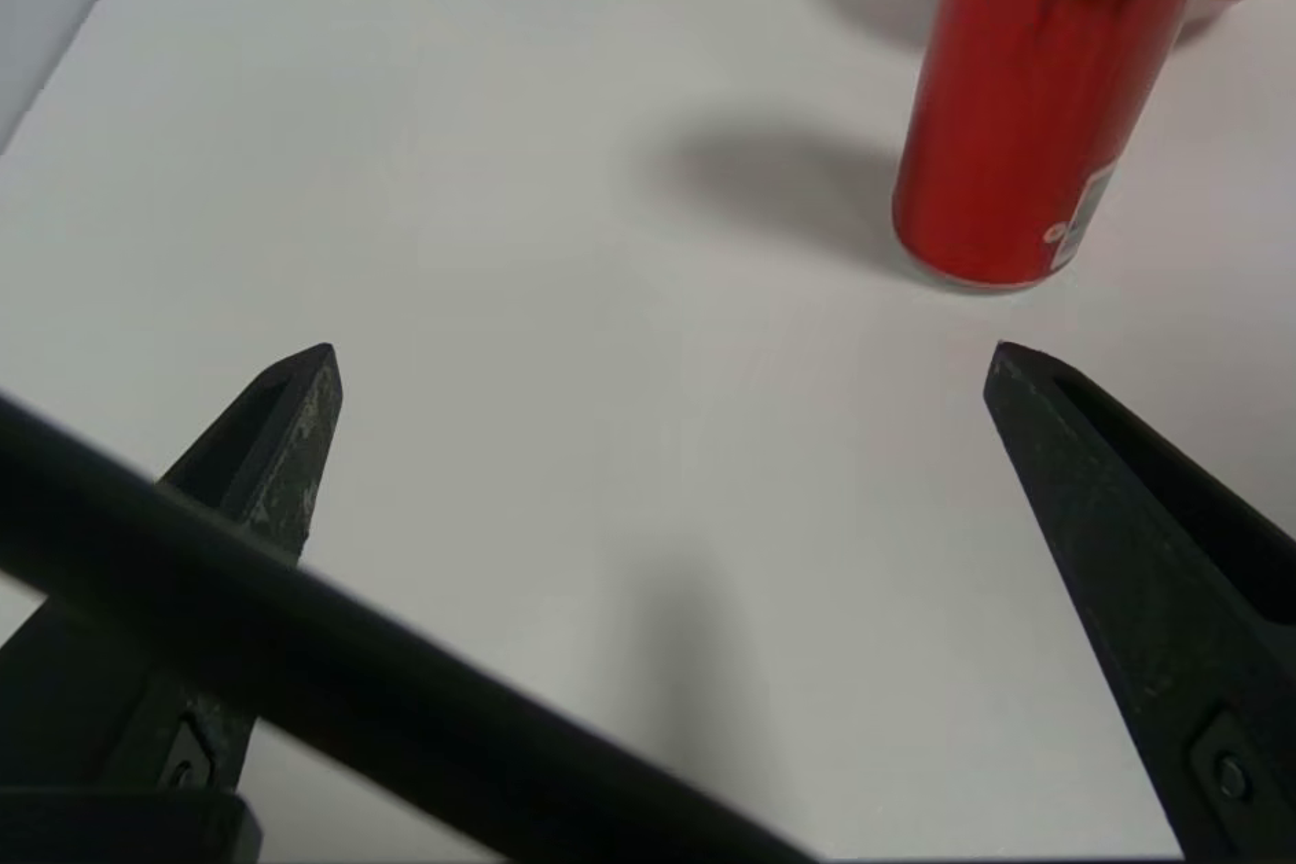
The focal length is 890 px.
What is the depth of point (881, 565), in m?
0.212
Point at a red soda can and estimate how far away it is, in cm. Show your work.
Pixel: (1019, 96)
Edge pixels: (935, 19), (1143, 107)
Size in pixels = sqrt((1143 - 935)^2 + (107 - 19)^2) = 226 px
True size ≈ 5.7 cm
Distance = focal length * true size / size in pixels = 890 * 5.7 / 226 = 22.4 cm
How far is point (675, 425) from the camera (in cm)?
24.5
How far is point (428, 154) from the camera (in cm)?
33.7
